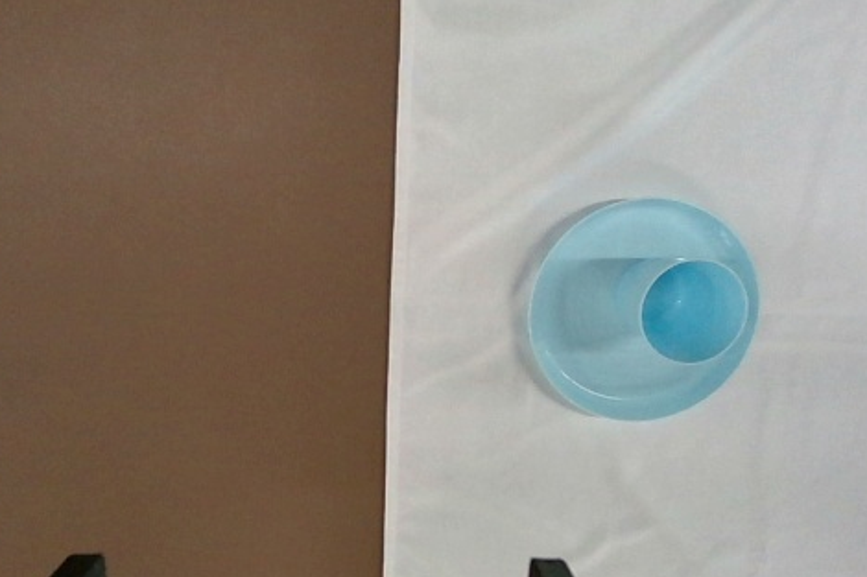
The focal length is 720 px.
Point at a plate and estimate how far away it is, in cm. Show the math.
Location: (611, 380)
Edge pixels: (643, 200), (643, 419)
Size in pixels = 419 - 200 = 219 px
Real size ~ 18.3 cm
Depth = focal length * real size / size in pixels = 720 * 18.3 / 219 = 60.2 cm
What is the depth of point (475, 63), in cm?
55.1
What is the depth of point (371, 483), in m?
0.63
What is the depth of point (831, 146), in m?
0.56
